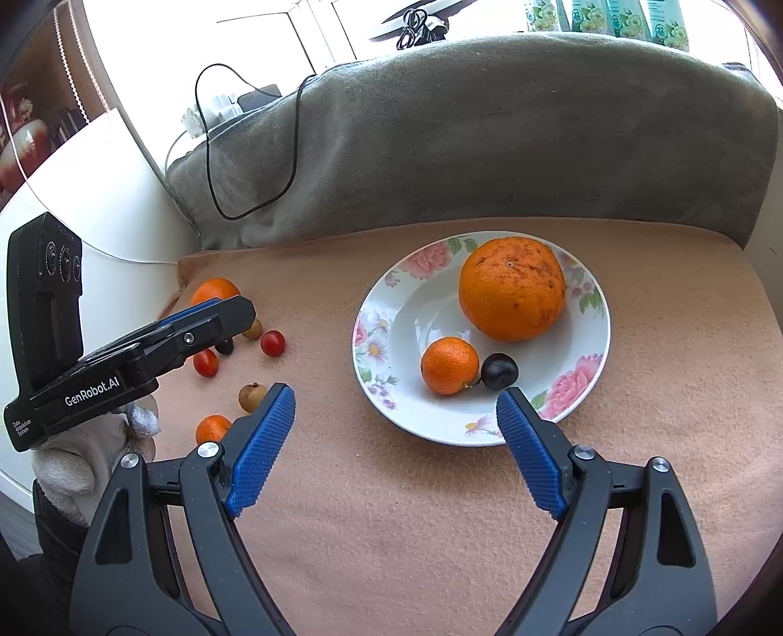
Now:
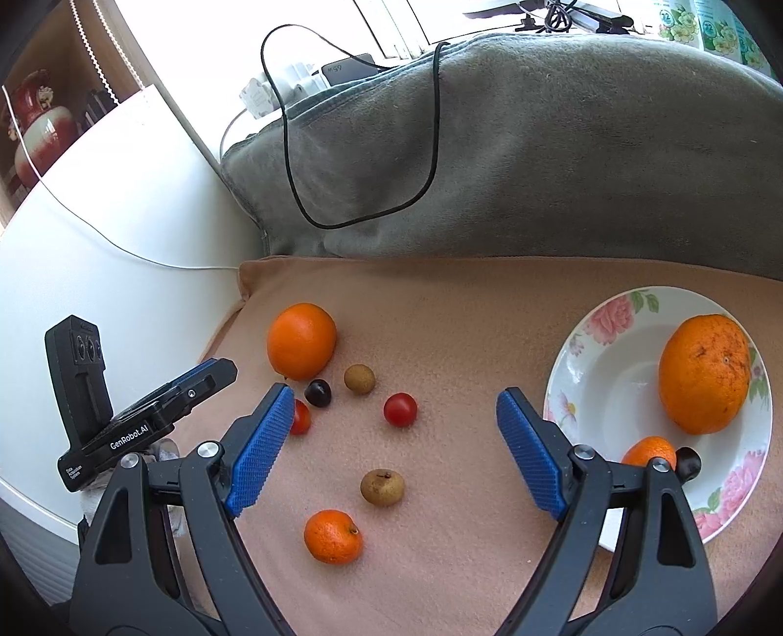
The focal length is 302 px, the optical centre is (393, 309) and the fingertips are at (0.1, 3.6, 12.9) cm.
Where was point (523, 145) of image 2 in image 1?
[348, 141]
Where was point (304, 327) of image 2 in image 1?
[215, 293]
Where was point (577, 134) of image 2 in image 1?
[383, 126]
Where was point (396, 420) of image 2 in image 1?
[269, 351]
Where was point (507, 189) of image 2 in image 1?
[342, 175]
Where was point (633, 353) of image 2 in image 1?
[450, 285]
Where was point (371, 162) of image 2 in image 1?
[261, 168]
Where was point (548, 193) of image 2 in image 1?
[372, 173]
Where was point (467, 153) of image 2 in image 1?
[321, 154]
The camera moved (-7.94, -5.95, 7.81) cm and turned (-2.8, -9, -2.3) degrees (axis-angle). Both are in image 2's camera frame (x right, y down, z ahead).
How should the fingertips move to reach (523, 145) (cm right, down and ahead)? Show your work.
Same point in image 1: (348, 141)
Lens distortion: too large to triangulate
Depth by eye ≈ 15.9 cm
Right of the camera ≈ 8.3 cm
Down from the camera ≈ -10.5 cm
From the fingertips = (right, down, depth) − fingertips = (8.3, -10.5, 15.9) − (0.1, 3.6, 12.9) = (8.2, -14.1, 3.0) cm
If I closed now, would that point be between the fingertips? no
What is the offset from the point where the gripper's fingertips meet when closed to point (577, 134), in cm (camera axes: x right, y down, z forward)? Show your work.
Same point in image 1: (383, 126)
Lens distortion: too large to triangulate
Depth by eye ≈ 13.6 cm
Right of the camera ≈ 11.3 cm
Down from the camera ≈ -10.8 cm
From the fingertips = (right, down, depth) − fingertips = (11.3, -10.8, 13.6) − (0.1, 3.6, 12.9) = (11.2, -14.4, 0.7) cm
If I closed now, would that point be between the fingertips? no
